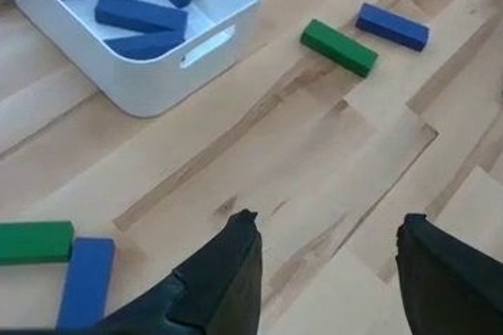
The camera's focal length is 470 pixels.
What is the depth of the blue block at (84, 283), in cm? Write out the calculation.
Real span ≈ 2.6 cm
Endpoints: (64, 280), (107, 287)
Span in the image = √((107 - 64)² + (287 - 280)²) = 44 px
Distance from the camera = focal length × real span / span in the image = 470 × 2.6 / 44 = 27.8 cm
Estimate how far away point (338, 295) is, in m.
0.340
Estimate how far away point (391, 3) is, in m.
0.513
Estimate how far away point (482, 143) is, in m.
0.444
